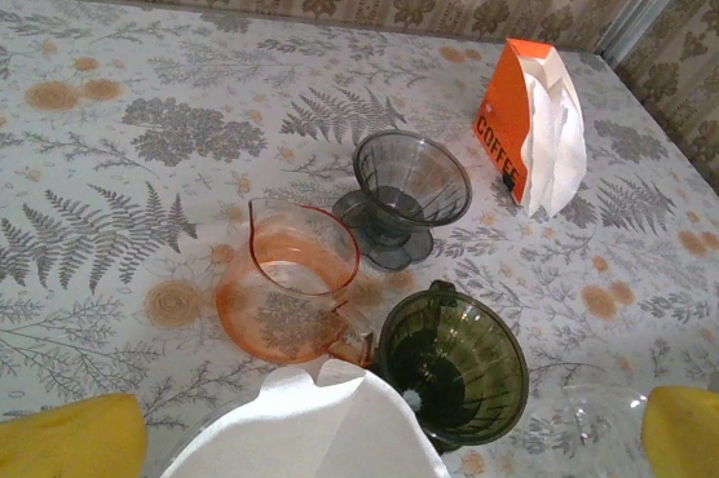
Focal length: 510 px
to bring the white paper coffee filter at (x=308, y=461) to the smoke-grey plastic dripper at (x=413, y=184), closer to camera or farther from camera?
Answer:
farther
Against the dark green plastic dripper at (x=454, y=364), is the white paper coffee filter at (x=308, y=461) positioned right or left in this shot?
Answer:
left
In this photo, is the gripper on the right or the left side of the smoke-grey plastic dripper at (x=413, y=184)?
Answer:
left
